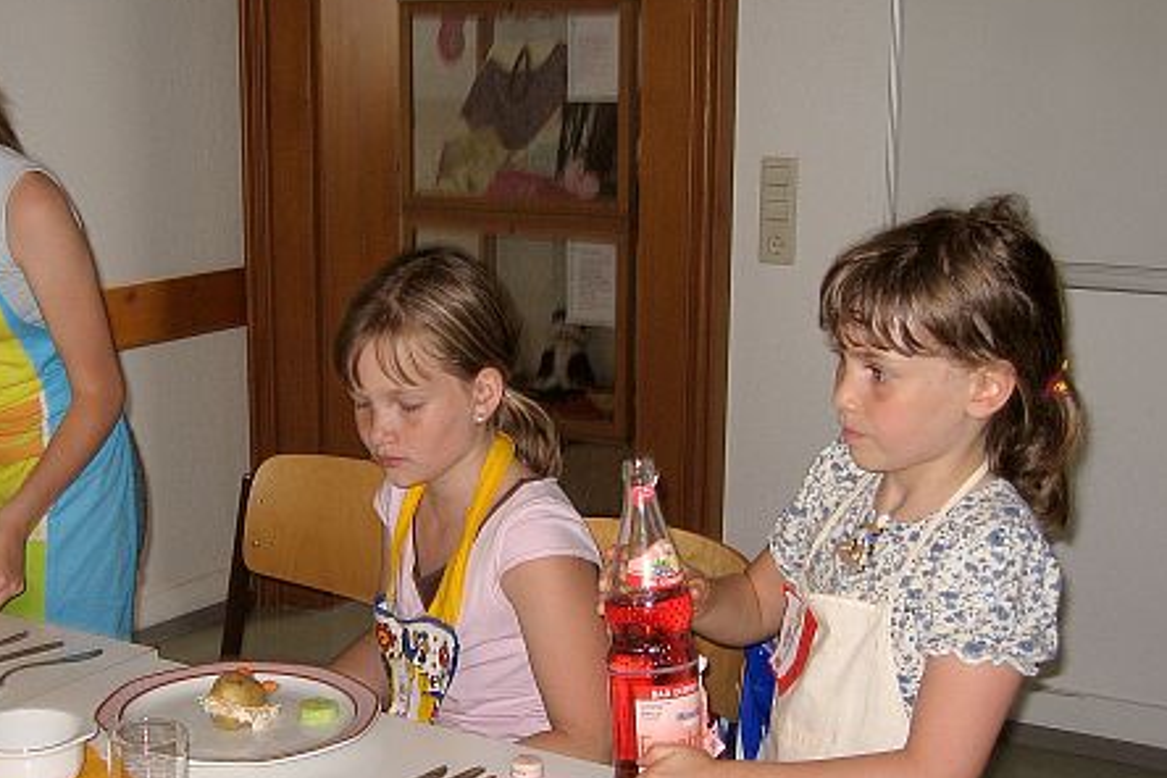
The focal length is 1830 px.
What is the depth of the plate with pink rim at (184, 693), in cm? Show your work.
Edges: (95, 713), (380, 713)
True size ≈ 29.3 cm
Apparent size = 380 - 95 = 285 px
Distance from the camera = focal length · true size / apparent size = 1830 · 29.3 / 285 = 188.1 cm
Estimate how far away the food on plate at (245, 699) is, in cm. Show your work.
Edges: (202, 704), (279, 704)
True size ≈ 7.8 cm
Apparent size = 279 - 202 = 77 px
Distance from the camera = focal length · true size / apparent size = 1830 · 7.8 / 77 = 185.4 cm
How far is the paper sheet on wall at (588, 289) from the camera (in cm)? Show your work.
Edges: (592, 241), (590, 326)
True size ≈ 28.2 cm
Apparent size = √((592 - 590)² + (326 - 241)²) = 85 px
Distance from the camera = focal length · true size / apparent size = 1830 · 28.2 / 85 = 607.1 cm
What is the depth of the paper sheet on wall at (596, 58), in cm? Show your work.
Edges: (594, 13), (592, 103)
True size ≈ 28.4 cm
Apparent size = √((594 - 592)² + (103 - 13)²) = 90 px
Distance from the camera = focal length · true size / apparent size = 1830 · 28.4 / 90 = 577.5 cm
